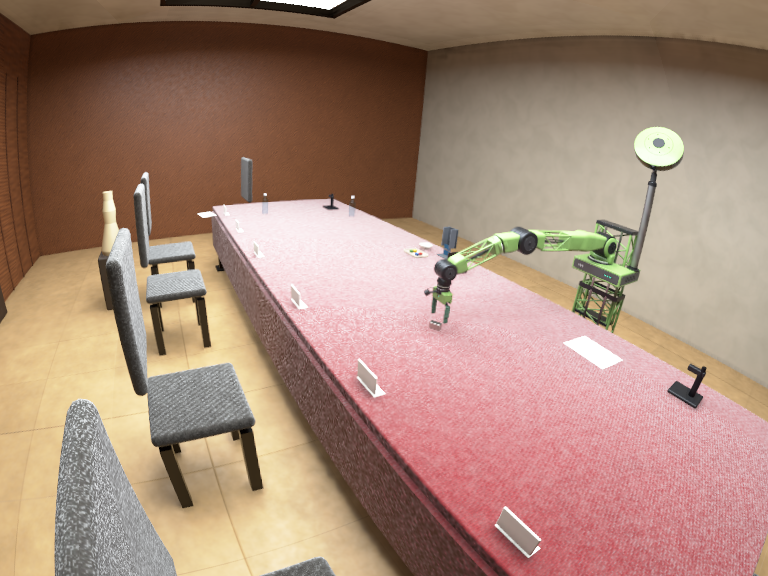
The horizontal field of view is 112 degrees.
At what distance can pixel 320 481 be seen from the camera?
187.0 centimetres

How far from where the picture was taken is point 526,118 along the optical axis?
5084 mm

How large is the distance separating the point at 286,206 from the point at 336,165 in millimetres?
2483

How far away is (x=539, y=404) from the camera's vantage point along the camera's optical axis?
1431 millimetres

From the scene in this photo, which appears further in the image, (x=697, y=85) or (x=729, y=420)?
(x=697, y=85)

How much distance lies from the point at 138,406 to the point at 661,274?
5.171 metres

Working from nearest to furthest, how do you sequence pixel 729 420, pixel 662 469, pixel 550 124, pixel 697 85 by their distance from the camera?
pixel 662 469, pixel 729 420, pixel 697 85, pixel 550 124

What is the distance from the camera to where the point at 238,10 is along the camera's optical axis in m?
4.198

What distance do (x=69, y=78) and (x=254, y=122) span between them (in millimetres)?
3082

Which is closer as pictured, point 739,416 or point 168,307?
point 739,416

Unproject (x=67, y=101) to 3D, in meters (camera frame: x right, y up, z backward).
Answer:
(-4.543, 2.677, -3.898)

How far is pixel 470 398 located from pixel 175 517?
150.9 cm

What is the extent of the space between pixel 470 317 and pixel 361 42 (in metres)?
5.885

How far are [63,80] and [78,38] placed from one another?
65.1cm

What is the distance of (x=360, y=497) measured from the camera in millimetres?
1460

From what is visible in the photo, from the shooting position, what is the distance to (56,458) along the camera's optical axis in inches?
62.21

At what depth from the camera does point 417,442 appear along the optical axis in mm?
1219

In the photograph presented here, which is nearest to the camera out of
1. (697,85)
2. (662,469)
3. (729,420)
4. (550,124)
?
(662,469)

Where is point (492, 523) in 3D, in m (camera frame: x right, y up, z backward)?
(0.299, -0.648, -0.921)

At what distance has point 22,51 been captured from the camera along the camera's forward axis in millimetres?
2996

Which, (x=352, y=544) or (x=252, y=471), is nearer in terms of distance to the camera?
(x=352, y=544)

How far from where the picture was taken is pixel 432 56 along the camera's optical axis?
6515 mm

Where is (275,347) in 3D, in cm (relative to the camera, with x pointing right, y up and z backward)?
(-64.1, -35.2, -224.6)
